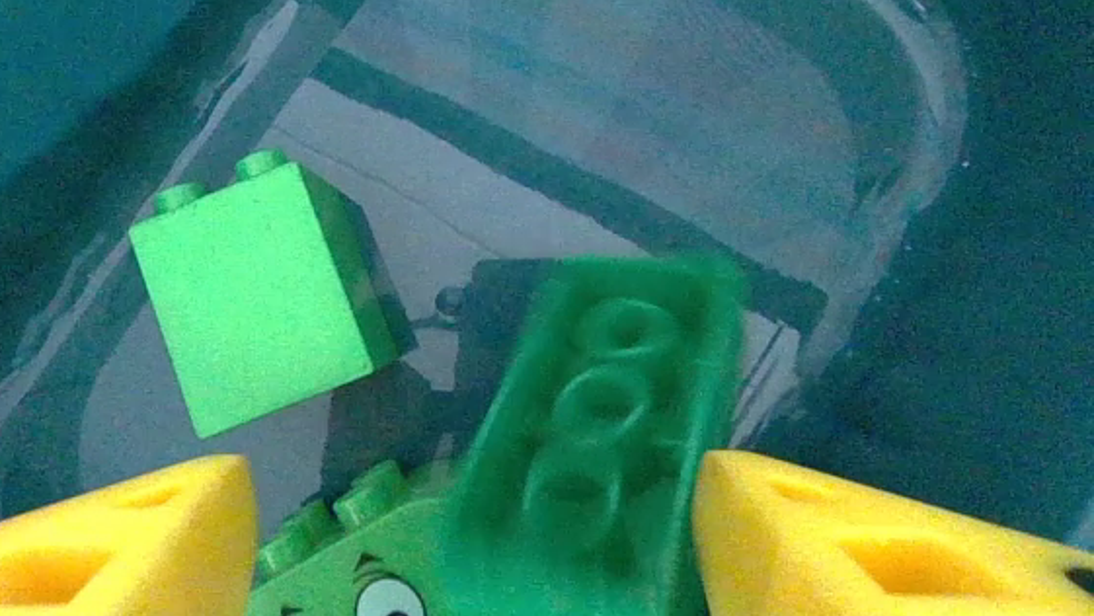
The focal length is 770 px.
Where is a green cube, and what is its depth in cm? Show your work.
Position in the image: (256, 291)
Edges: (227, 188), (309, 399)
Size in the image = √((309 − 227)² + (399 − 188)²) = 226 px
Real size ≈ 3.8 cm
Distance from the camera = focal length × real size ÷ size in the image = 770 × 3.8 ÷ 226 = 12.9 cm
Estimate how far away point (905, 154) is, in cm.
15.5
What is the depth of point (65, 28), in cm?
12.3
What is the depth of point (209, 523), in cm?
7.9
